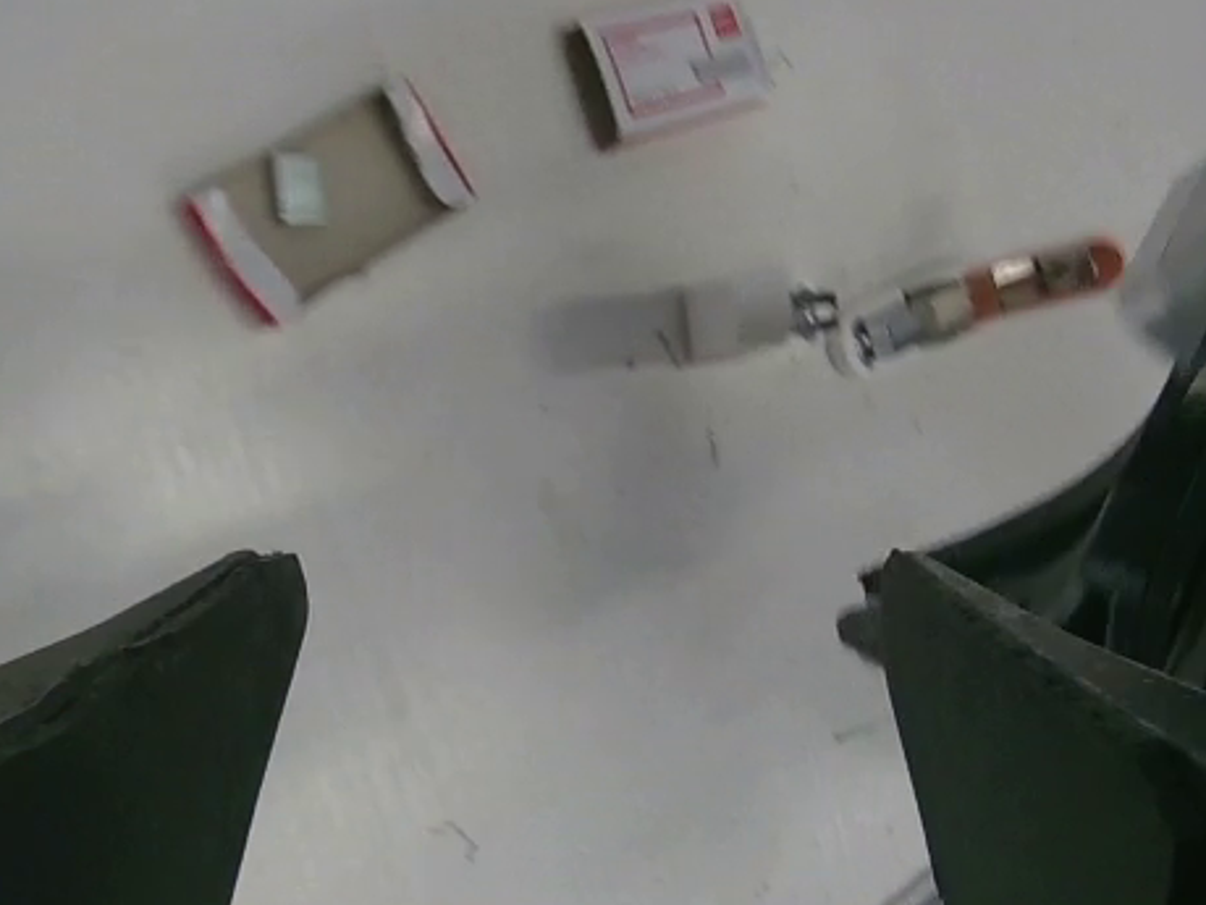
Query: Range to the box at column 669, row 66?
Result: About 33.0 cm
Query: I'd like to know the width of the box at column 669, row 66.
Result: About 4.0 cm
